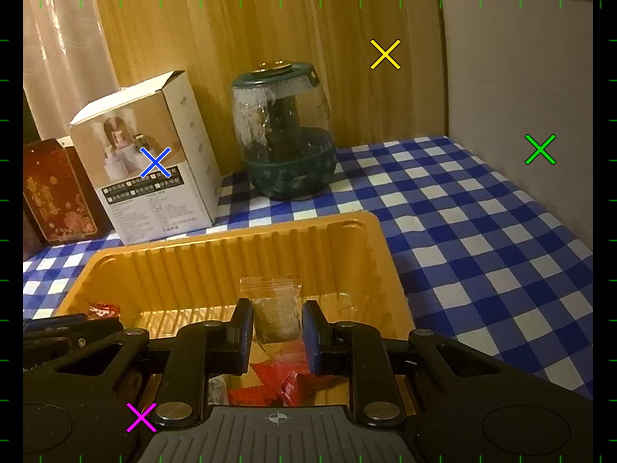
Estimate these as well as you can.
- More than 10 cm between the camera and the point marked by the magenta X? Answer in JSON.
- {"result": false}
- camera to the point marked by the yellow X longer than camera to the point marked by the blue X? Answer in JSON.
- {"result": true}
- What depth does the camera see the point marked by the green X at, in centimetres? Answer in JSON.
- {"result_cm": 34.6}
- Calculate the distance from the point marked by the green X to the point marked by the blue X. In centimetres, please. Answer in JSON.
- {"result_cm": 45.1}
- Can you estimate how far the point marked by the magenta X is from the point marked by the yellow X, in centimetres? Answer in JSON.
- {"result_cm": 54.0}
